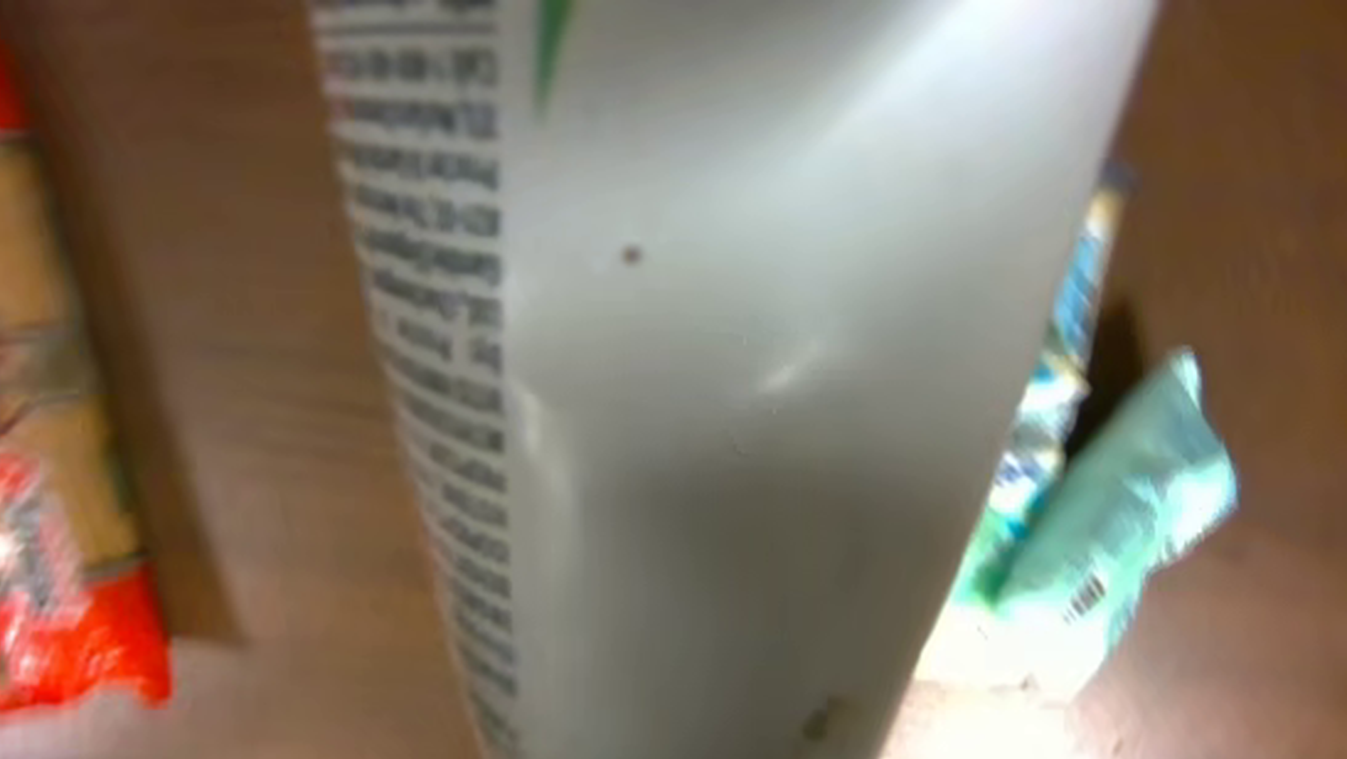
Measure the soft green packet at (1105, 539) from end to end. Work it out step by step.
True size ≈ 12.2 cm
Endpoints: (1004, 661), (1205, 422)
Size in the image = √((1205 - 1004)² + (661 - 422)²) = 312 px
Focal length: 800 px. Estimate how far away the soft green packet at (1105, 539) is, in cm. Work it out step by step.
Depth = focal length · true size / size in the image = 800 · 12.2 / 312 = 31.3 cm
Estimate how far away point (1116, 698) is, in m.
0.370
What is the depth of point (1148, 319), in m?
0.335
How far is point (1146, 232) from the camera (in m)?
0.328
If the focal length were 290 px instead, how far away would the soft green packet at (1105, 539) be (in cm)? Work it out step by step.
Depth = focal length · true size / size in the image = 290 · 12.2 / 312 = 11.3 cm
